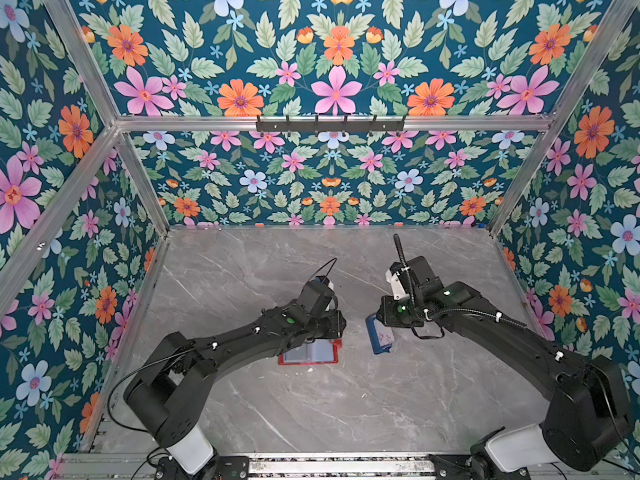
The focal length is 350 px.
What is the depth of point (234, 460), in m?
0.78
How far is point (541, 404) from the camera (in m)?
0.86
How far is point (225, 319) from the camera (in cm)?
101.5
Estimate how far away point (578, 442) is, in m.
0.43
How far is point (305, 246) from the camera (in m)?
1.19
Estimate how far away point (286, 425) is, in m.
0.83
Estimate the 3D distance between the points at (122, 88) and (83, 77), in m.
0.09
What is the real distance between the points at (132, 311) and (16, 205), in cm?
49.1
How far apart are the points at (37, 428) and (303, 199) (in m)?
0.90
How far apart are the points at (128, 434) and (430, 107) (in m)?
1.12
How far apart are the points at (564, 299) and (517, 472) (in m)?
0.47
